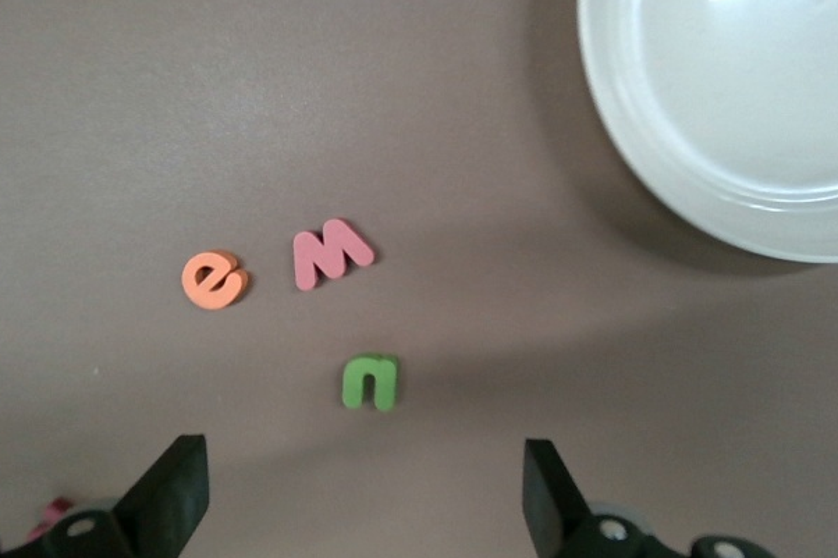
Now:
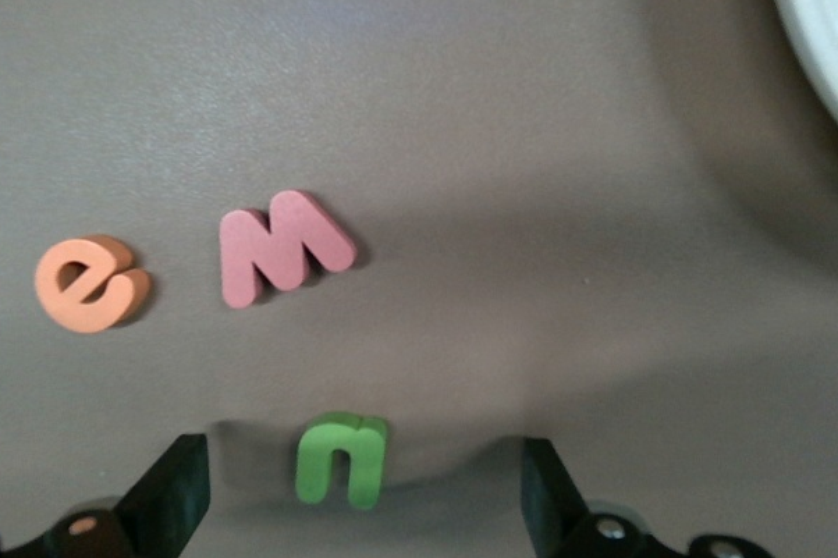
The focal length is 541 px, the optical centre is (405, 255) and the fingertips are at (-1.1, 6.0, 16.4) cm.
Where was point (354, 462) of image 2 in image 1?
[377, 381]
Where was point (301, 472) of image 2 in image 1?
[345, 388]
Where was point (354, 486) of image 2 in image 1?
[378, 396]
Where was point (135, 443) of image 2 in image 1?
[241, 378]
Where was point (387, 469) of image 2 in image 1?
[399, 385]
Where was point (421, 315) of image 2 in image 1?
[415, 291]
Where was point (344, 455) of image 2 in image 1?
[371, 377]
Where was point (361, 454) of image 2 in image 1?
[381, 376]
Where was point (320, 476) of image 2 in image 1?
[357, 391]
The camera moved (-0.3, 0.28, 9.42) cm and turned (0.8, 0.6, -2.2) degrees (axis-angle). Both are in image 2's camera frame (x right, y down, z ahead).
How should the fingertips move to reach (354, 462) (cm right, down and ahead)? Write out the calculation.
Match in image 1: (377, 381)
Lens distortion: small
Without the rotation = (377, 381) rotated by (-0.8, -0.6, 2.2) degrees = (366, 388)
Shift in y = 388 − 462 = -74 px
Pixels from centre = 388 − 255 = 133 px
Depth = (focal length × move down − pixels from centre × move ahead) / shift = (541 × 0.28 − 133 × 9.42) / (-74) = (151.48 − 1252.86) / (-74) = -1101.38 / (-74) = 14.9 cm
Right of the camera = (x − centre x) × depth / focal length = (354 − 405) × 14.9 / 541 = -1.4 cm
Down from the camera = (y − centre y) × depth / focal length = (462 − 255) × 14.9 / 541 = 5.7 cm
Offset = (right, down, depth) − fingertips = (-1.4, 5.7, 14.9) − (-1.1, 6.0, 16.4) = (-0.3, -0.3, -1.5) cm
Between the fingers? yes
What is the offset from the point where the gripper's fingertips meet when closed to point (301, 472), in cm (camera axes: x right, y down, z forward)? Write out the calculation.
Match in image 1: (345, 388)
Lens distortion: small
Without the rotation = (345, 388) rotated by (-0.8, -0.6, 2.2) degrees = (334, 394)
Shift in y = 394 − 472 = -78 px
Pixels from centre = 394 − 255 = 139 px
Depth = (focal length × move down − pixels from centre × move ahead) / shift = (541 × 0.28 − 139 × 9.42) / (-78) = (151.48 − 1309.38) / (-78) = -1157.9 / (-78) = 14.8 cm
Right of the camera = (x − centre x) × depth / focal length = (301 − 405) × 14.8 / 541 = -2.8 cm
Down from the camera = (y − centre y) × depth / focal length = (472 − 255) × 14.8 / 541 = 5.9 cm
Offset = (right, down, depth) − fingertips = (-2.8, 5.9, 14.8) − (-1.1, 6.0, 16.4) = (-1.7, -0.1, -1.6) cm
Between the fingers? yes
